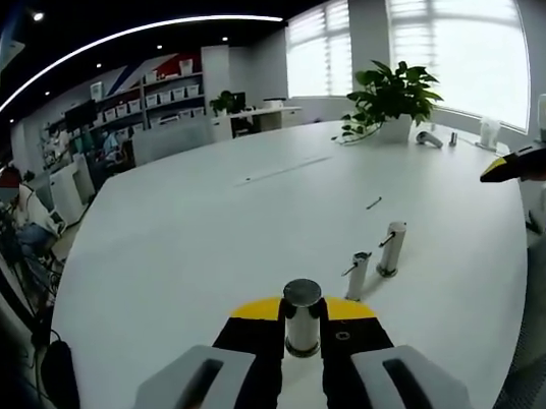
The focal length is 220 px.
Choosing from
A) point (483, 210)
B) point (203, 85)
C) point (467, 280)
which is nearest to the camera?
point (467, 280)

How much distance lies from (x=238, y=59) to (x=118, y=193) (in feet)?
17.975

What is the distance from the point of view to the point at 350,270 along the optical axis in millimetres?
165

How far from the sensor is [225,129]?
275.4 centimetres

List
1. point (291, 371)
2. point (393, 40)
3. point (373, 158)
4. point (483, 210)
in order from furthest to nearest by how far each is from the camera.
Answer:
point (393, 40) > point (373, 158) > point (483, 210) > point (291, 371)

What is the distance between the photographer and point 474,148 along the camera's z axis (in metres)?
0.733

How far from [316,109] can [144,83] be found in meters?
3.829

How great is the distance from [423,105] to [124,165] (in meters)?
4.636

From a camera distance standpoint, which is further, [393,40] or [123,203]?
[393,40]

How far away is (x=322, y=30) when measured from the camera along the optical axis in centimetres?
269.1

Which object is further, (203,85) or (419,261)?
(203,85)

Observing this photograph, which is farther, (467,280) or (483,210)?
(483,210)

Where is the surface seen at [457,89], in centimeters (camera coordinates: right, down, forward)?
(189.8, -124.8, 139.4)

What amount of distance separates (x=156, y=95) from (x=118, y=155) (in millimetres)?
1548

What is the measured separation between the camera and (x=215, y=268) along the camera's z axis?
266 mm

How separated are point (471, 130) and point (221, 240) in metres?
2.512

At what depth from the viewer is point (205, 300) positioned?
0.719 feet

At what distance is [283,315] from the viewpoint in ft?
0.315

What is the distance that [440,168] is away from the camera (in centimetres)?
49.5

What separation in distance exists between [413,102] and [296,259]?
801 millimetres

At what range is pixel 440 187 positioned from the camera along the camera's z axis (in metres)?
0.387

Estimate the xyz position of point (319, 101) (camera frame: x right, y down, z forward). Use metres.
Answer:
(0.748, -1.758, 3.309)

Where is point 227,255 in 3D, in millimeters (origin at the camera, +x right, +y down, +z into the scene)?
(-63, 70, 287)
